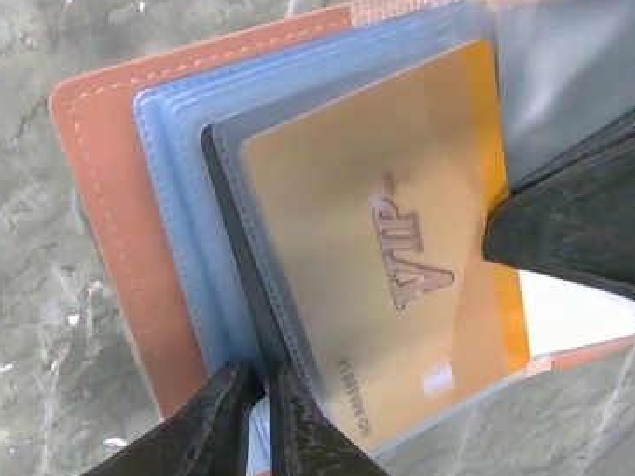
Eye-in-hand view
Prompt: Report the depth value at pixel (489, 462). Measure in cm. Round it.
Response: 20 cm

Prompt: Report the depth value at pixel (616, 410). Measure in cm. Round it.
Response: 21 cm

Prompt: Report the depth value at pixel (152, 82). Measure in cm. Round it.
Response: 13 cm

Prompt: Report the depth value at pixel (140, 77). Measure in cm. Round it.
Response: 13 cm

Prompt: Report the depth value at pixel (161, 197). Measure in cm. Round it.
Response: 13 cm

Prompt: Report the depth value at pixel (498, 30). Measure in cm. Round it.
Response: 15 cm

